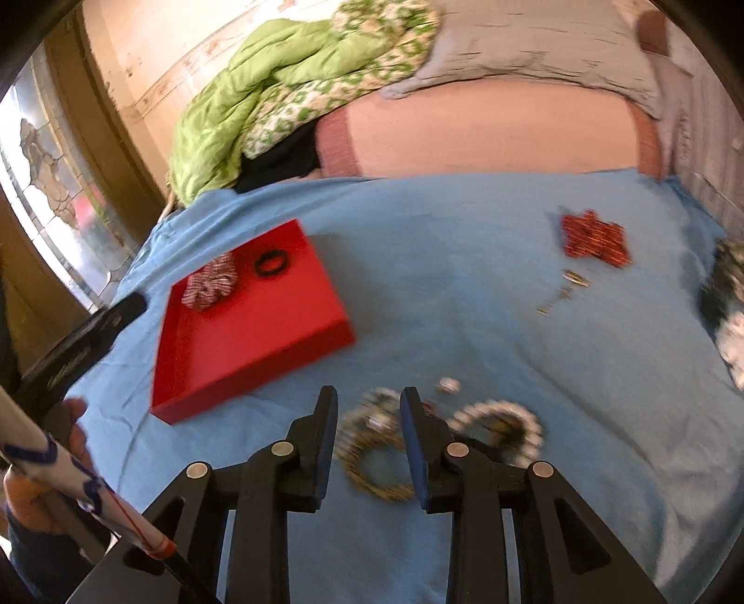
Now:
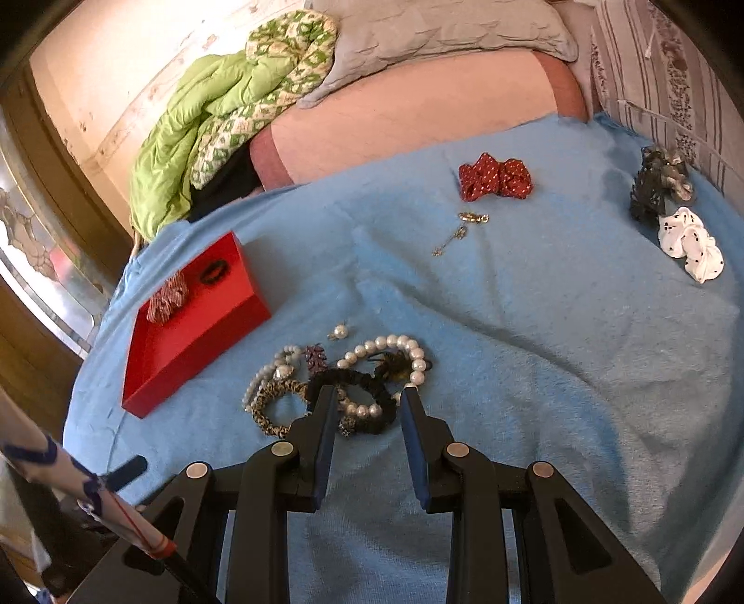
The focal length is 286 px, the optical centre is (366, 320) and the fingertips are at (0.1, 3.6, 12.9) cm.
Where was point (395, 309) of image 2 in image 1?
[509, 371]
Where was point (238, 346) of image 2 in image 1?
[311, 370]
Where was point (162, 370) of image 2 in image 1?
[211, 382]
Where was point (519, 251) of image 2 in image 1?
[616, 329]
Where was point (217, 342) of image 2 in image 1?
[284, 360]
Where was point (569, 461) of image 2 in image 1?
[629, 532]
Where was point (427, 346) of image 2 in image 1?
[541, 420]
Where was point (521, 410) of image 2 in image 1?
[609, 490]
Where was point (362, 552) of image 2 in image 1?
out of view
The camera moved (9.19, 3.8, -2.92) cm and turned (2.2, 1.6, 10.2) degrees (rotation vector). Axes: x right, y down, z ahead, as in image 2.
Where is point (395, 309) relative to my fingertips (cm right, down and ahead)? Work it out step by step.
Same point in image 1: (509, 371)
Lens distortion: too large to triangulate
Depth by eye ≈ 24.0 cm
Right of the camera = (x − centre x) × depth ÷ focal length = (395 − 366) × 24.0 ÷ 286 = 2.4 cm
Down from the camera = (y − centre y) × depth ÷ focal length = (309 − 320) × 24.0 ÷ 286 = -0.9 cm
From the fingertips = (right, down, depth) − fingertips = (2.4, -0.9, 24.0) − (0.1, 3.6, 12.9) = (2.3, -4.5, 11.1) cm
Between the fingers? no
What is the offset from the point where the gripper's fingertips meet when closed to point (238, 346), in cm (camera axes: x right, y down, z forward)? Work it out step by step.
Same point in image 1: (311, 370)
Lens distortion: too large to triangulate
Depth by eye ≈ 28.8 cm
Right of the camera ≈ -13.9 cm
Down from the camera ≈ 2.9 cm
From the fingertips = (right, down, depth) − fingertips = (-13.9, 2.9, 28.8) − (0.1, 3.6, 12.9) = (-14.0, -0.7, 15.9) cm
Between the fingers? no
